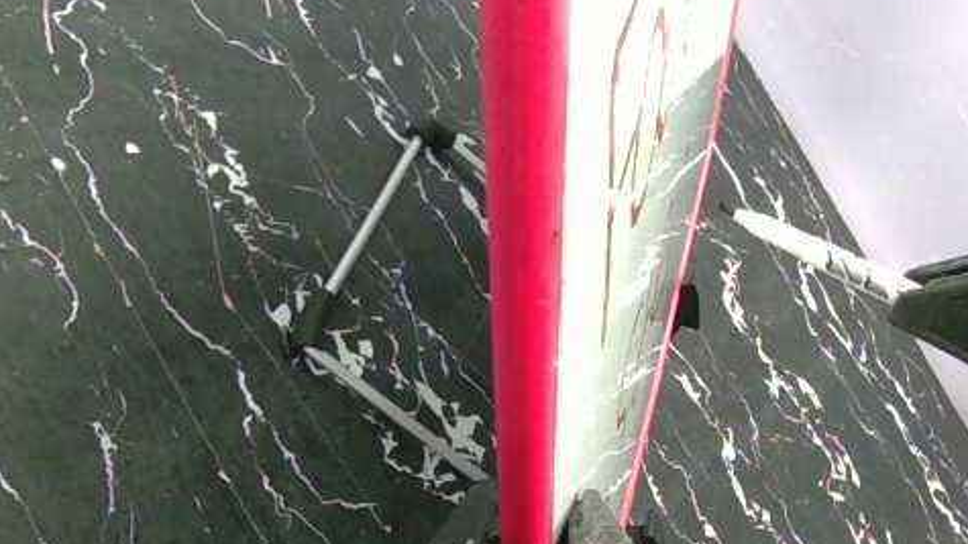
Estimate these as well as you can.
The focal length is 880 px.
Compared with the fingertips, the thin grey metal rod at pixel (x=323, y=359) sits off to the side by 77 mm left.
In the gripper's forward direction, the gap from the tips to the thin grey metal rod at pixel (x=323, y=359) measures 126 mm.
